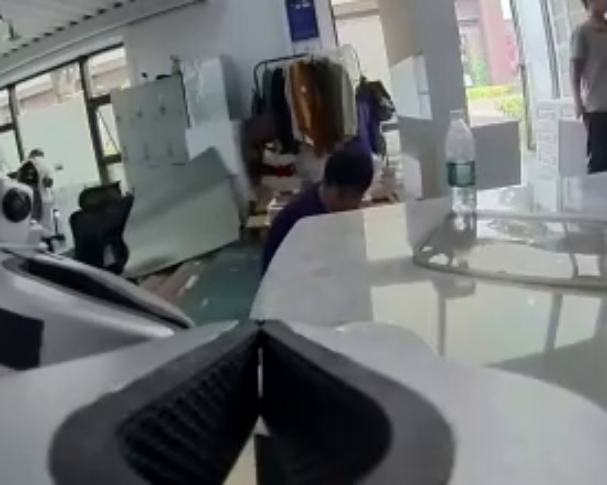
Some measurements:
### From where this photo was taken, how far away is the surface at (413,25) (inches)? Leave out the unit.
69.8

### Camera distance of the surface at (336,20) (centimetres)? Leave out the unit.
312.4

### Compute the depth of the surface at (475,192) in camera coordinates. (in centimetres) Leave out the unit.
73.0

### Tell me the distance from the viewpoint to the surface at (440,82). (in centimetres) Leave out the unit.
180.8

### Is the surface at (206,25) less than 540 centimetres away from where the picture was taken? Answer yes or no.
Yes

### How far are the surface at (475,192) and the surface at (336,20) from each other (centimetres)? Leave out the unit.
332.3

